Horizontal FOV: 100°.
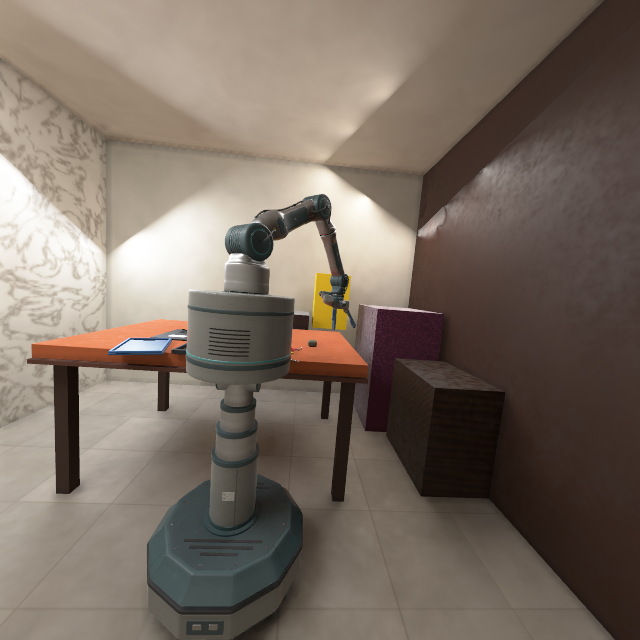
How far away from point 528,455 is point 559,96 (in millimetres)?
1630

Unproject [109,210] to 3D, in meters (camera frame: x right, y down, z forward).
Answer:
(-1.953, -1.016, 2.455)

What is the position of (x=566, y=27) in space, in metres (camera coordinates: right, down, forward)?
(1.062, -1.260, 1.140)

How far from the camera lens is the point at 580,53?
3.637ft

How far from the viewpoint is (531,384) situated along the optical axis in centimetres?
122.3

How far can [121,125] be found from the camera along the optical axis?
2.15 metres

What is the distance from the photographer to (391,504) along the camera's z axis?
4.383 ft

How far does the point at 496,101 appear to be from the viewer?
1.58m

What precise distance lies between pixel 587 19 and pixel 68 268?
11.066 ft

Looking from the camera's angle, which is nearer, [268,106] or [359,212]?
[268,106]

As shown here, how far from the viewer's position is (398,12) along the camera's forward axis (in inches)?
44.68

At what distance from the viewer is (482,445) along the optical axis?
139.5 cm

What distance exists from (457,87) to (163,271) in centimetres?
265.1

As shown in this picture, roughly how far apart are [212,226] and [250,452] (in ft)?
7.36

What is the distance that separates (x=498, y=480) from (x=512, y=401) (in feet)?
1.41

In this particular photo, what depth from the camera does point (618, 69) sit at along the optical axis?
963mm

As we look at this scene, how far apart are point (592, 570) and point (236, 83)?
2820 mm

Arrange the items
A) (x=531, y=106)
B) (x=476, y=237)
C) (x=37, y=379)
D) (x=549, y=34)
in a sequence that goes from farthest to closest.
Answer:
1. (x=37, y=379)
2. (x=476, y=237)
3. (x=531, y=106)
4. (x=549, y=34)

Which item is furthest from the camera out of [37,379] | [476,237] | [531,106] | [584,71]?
[37,379]

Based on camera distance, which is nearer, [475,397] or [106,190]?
[475,397]

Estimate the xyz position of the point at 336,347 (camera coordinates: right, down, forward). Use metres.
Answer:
(0.097, 0.161, 1.554)

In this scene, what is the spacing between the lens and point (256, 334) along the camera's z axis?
76.1cm

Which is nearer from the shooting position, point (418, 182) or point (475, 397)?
point (475, 397)
